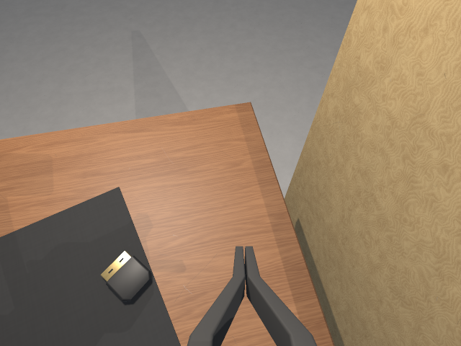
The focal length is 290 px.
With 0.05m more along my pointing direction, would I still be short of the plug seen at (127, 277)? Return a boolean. True
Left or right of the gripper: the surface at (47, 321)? Left, judging by the image.
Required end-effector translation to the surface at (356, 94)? It's 0.166m right, 0.038m up and 0.269m forward.
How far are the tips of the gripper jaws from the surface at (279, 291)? roughly 0.165m
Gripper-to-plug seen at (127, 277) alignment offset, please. Move the gripper 0.114m left and 0.115m down.
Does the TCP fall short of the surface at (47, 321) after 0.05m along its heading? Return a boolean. True
